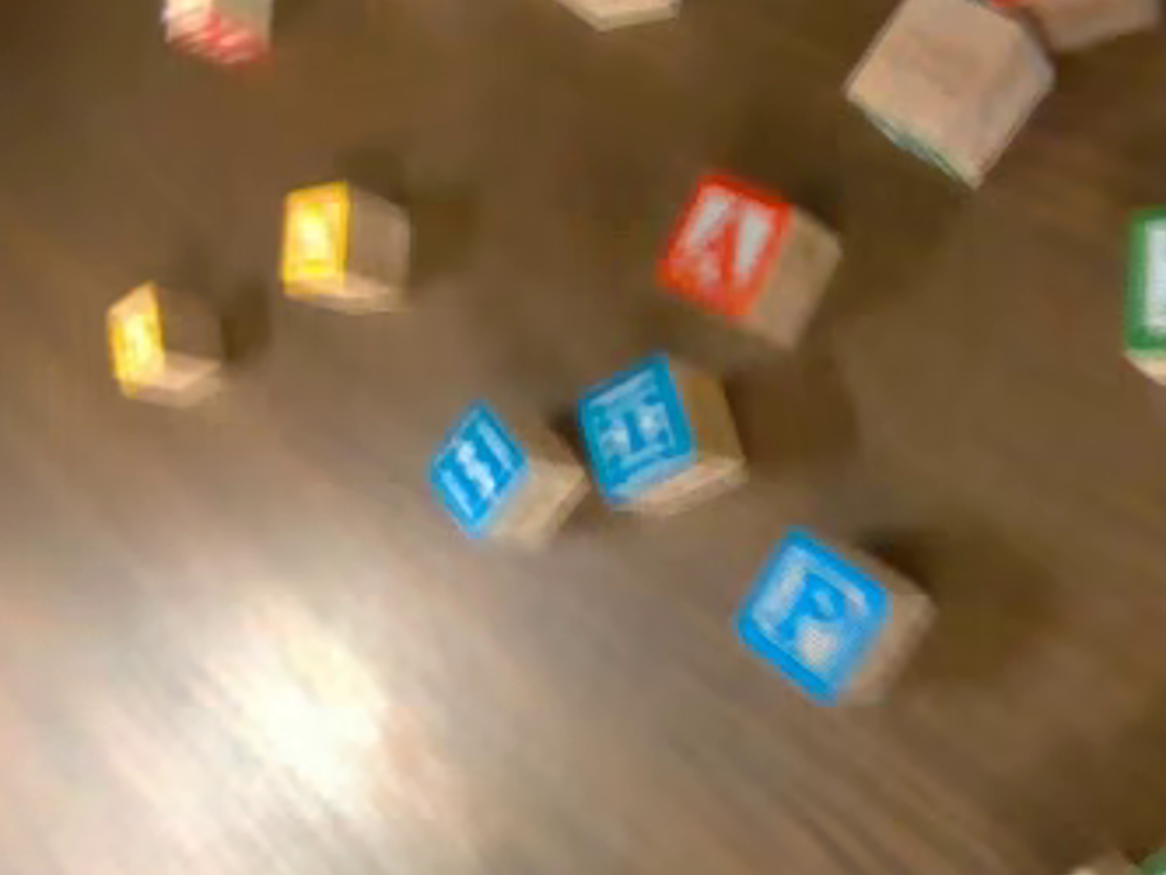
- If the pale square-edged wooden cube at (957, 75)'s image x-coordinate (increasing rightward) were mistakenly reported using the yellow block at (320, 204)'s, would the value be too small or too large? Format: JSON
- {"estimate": "too small"}
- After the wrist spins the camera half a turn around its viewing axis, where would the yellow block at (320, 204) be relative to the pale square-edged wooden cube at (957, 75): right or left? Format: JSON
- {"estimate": "right"}
